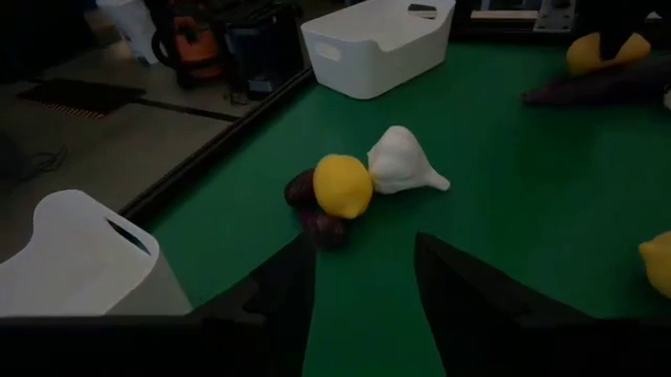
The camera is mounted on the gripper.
Operator: would 0.066 m of forward travel leave the gripper short of the yellow citrus at pixel column 343, row 185
Robot: Yes
Operator: Which side would I find the garlic bulb at pixel column 404, row 165 on relative to my fingers, left or right?
Robot: Right
Operator: If the end effector travels 0.24 m straight along where it's pointed, does it stop short of the garlic bulb at pixel column 404, row 165?
Robot: No
